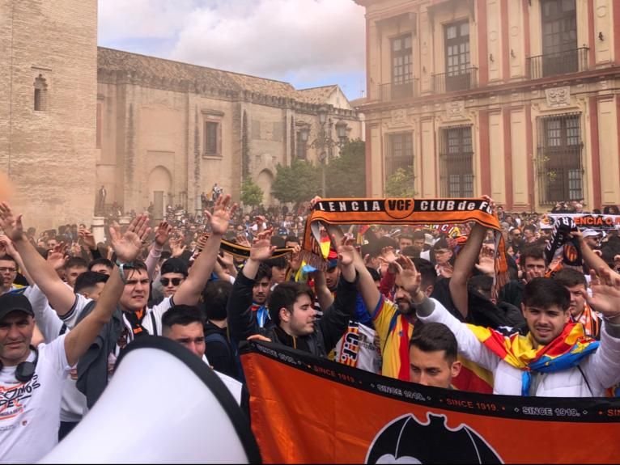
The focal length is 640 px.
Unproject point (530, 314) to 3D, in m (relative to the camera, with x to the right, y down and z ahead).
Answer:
(1.11, 0.42, 3.21)

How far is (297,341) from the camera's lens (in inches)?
156

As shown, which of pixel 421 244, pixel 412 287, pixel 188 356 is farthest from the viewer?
pixel 421 244

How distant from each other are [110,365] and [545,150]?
22.6m

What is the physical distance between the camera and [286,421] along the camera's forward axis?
303 centimetres

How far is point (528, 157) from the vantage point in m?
23.7

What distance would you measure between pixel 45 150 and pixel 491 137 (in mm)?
17250

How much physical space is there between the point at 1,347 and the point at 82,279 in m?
1.43

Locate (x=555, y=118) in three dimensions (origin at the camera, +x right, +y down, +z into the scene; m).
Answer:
(8.96, -4.16, 23.17)

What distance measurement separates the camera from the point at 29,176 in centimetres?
2436

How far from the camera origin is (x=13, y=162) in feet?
78.8

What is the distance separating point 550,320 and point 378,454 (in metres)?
1.10

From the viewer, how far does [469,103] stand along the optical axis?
24734 millimetres

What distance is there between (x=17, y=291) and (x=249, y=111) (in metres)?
41.1

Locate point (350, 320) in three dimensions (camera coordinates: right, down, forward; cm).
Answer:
(27, 59, 426)

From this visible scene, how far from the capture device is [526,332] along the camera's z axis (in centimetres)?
373

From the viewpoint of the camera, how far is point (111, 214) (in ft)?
117

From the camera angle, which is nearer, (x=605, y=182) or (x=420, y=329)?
(x=420, y=329)

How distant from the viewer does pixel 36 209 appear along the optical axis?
24.5 metres

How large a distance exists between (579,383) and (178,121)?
40178 millimetres

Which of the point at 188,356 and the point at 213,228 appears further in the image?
the point at 213,228

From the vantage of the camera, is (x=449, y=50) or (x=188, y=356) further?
(x=449, y=50)

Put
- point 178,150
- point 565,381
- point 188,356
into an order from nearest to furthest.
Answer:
point 188,356, point 565,381, point 178,150
